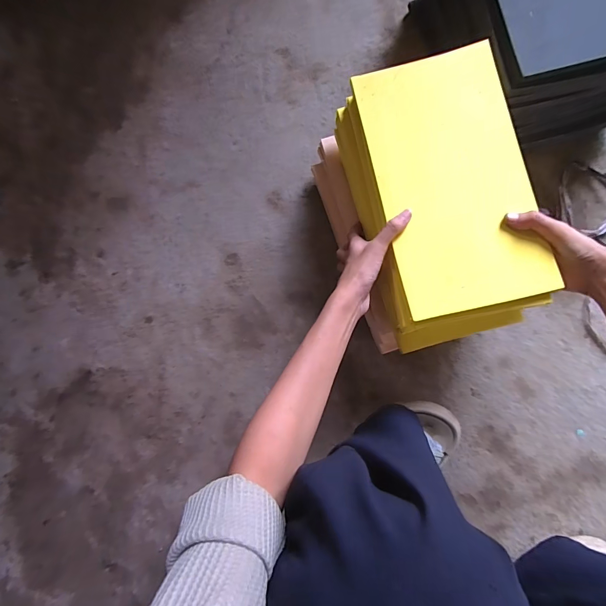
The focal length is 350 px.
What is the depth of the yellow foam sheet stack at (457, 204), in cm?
40.7
